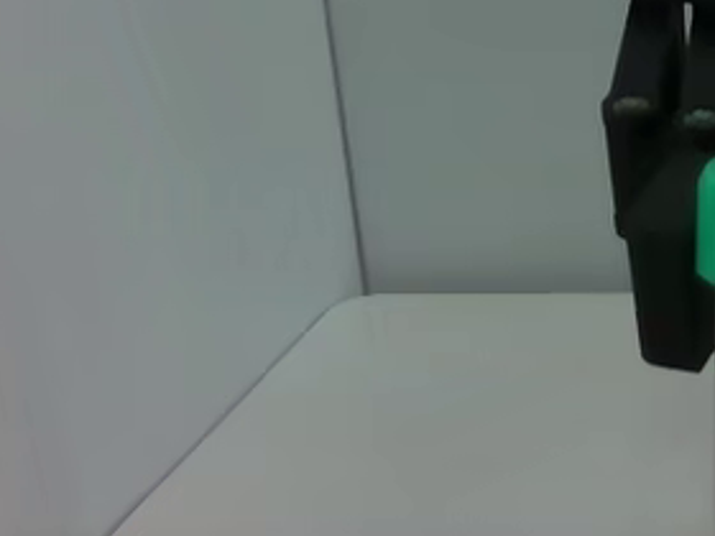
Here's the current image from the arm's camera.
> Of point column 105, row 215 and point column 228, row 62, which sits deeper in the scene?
point column 228, row 62
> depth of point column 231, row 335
73.7 cm
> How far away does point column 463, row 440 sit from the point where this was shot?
68.4 cm
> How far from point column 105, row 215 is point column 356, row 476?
15.2 cm
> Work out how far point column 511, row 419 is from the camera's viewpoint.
69.8 cm
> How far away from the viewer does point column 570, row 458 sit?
65.5 cm
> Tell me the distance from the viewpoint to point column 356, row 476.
66.4 cm
